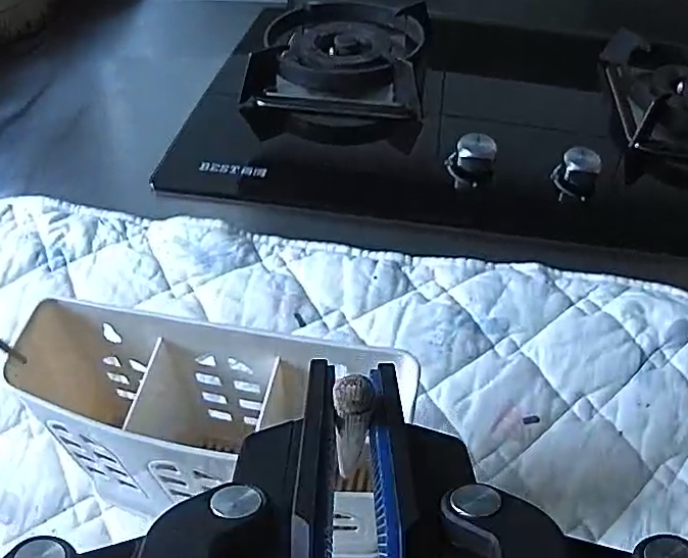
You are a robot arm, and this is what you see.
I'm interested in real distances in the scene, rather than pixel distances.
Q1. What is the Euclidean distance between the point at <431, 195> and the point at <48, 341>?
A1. 39.4 cm

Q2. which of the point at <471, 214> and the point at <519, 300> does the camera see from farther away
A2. the point at <471, 214>

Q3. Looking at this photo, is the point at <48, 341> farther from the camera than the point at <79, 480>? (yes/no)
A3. no

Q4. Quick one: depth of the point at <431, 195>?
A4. 59.6 cm

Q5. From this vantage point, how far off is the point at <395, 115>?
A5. 67.4 cm

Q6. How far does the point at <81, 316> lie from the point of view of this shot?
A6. 30.8 cm

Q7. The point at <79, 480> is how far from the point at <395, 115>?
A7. 49.0 cm

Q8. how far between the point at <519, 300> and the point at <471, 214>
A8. 13.0 cm

